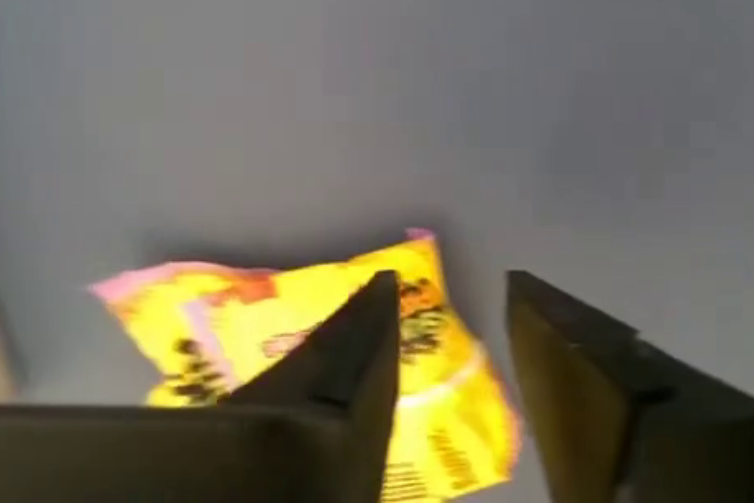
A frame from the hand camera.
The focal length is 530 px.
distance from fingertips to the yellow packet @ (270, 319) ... 48mm
